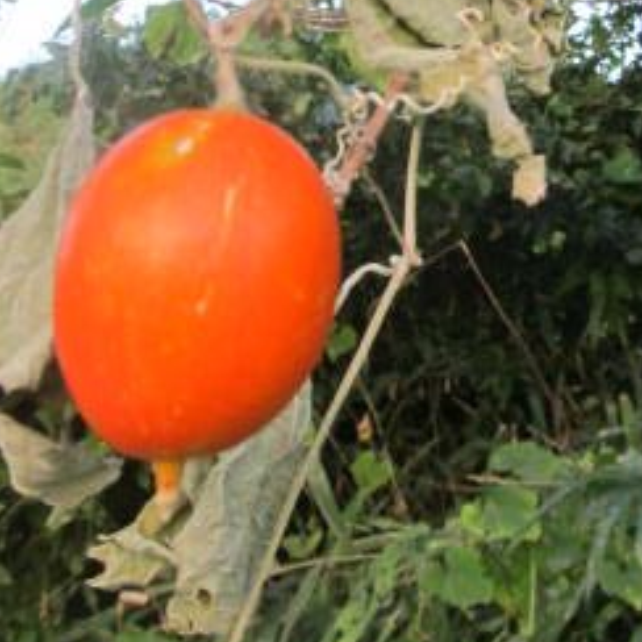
the large orange fruit @ (x=193, y=282) grip opening (m) ... 0.053
the large orange fruit @ (x=193, y=282) depth value (m) ... 0.418
the withered gray leaf @ (x=27, y=332) distance from lens (m) ... 0.448
